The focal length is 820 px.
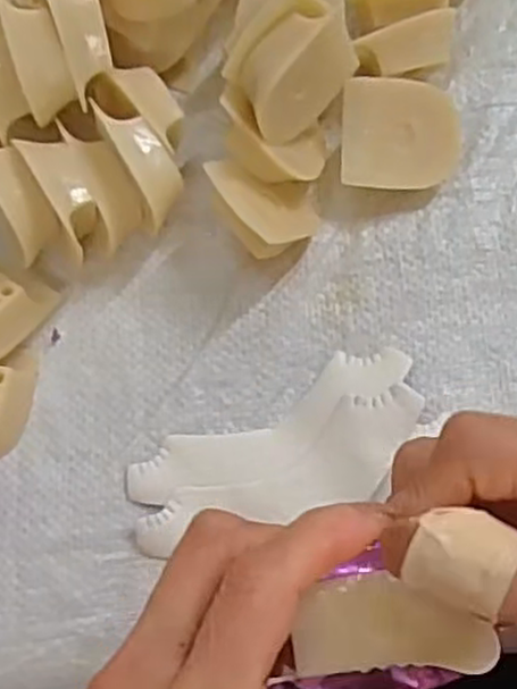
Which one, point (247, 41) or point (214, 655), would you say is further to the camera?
point (247, 41)

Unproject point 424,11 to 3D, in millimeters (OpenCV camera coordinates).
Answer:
(65, -126, 331)

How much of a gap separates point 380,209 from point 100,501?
162 mm

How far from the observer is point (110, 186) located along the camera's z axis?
32.3cm

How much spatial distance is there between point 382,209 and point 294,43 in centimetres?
7.7

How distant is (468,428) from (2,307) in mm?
196

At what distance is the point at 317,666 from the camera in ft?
0.659

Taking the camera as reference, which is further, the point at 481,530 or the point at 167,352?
the point at 167,352

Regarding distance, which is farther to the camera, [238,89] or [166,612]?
[238,89]

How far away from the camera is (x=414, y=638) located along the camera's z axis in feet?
0.642

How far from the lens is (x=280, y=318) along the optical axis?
0.332 m

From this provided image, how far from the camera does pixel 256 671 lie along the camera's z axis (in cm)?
17.3

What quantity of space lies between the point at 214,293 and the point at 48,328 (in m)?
0.068

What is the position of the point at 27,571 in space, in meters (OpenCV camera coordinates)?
(-0.087, 0.087, 0.311)

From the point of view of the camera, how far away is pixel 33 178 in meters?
0.310

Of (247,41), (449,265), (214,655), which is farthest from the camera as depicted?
(449,265)

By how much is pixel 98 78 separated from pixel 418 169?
4.90 inches

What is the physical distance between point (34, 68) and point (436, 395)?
0.613 feet

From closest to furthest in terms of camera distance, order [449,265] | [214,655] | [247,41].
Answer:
[214,655], [247,41], [449,265]

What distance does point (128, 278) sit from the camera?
0.344 metres

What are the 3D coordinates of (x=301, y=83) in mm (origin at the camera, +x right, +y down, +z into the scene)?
(16, -90, 303)

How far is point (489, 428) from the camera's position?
19.3cm

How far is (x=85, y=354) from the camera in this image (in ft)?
1.104
